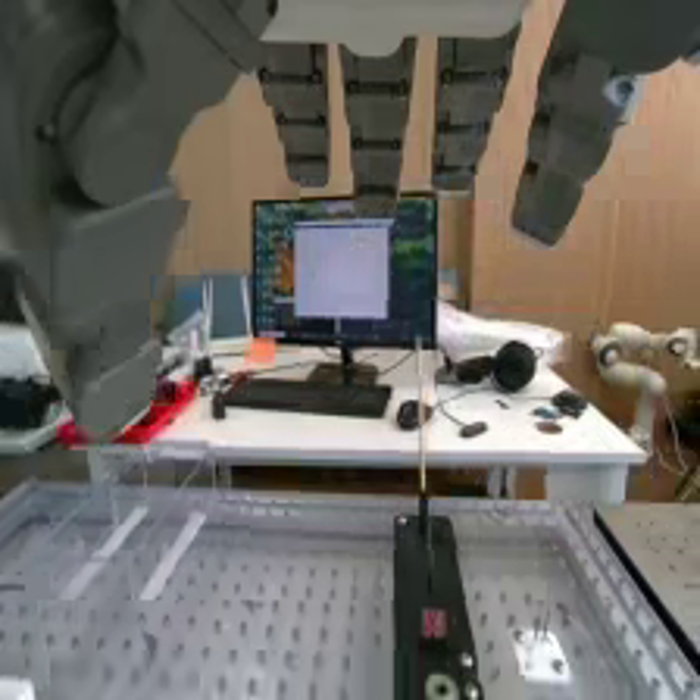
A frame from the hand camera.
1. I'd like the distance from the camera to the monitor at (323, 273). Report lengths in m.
1.253
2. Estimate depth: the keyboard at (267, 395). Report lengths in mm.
1125
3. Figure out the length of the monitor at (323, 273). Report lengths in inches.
21.2
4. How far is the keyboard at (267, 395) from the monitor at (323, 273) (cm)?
31.9
